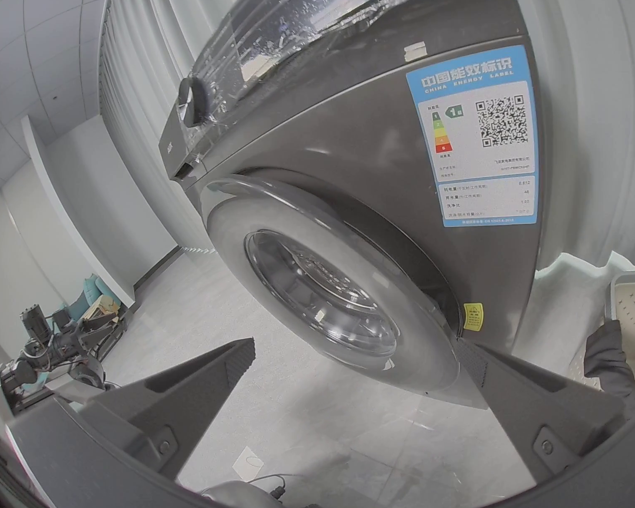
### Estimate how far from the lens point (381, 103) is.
110 millimetres, roughly.

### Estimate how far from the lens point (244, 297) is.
1426 millimetres, roughly.

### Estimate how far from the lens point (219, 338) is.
1205 millimetres, roughly.

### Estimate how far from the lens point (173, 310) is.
1816 millimetres, roughly.

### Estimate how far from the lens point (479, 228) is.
128 millimetres, roughly.

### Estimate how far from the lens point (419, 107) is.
99 millimetres, roughly.

